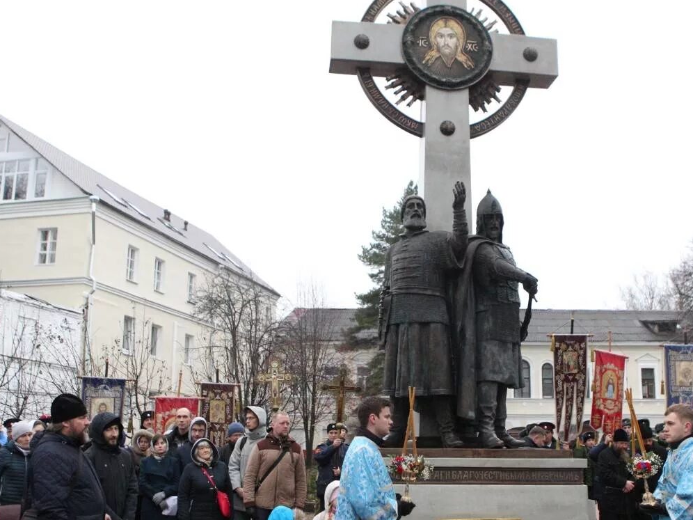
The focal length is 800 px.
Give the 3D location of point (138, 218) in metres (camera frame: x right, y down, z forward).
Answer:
(-9.46, -1.86, 37.02)

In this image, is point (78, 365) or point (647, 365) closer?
point (78, 365)

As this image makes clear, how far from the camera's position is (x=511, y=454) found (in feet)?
21.5

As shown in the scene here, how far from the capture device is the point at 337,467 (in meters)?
10.2

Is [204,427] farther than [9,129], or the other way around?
[9,129]

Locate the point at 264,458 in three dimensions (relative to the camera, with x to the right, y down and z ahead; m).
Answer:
(-0.92, 2.23, 8.97)

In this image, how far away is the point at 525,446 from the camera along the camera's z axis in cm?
719

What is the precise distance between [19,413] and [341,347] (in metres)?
19.0

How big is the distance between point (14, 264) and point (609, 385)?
26.8 meters

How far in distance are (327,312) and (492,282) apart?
27801 mm

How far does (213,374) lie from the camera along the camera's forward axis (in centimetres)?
3326

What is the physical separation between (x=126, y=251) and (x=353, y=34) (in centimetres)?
2888

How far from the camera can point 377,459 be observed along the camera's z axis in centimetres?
482

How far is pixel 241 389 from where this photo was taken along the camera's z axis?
82.8ft

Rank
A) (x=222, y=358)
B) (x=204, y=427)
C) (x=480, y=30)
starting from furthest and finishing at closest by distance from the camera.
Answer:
1. (x=222, y=358)
2. (x=204, y=427)
3. (x=480, y=30)

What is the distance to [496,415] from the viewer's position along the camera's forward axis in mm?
7328

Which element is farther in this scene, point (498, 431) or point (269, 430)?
point (269, 430)

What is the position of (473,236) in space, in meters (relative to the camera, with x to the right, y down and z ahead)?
(1.21, -0.22, 7.56)

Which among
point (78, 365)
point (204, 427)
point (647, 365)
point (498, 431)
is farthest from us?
point (647, 365)

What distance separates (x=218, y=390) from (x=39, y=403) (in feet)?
23.0

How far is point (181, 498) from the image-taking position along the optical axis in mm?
9191

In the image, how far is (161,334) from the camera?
126 ft

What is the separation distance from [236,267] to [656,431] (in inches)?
1513
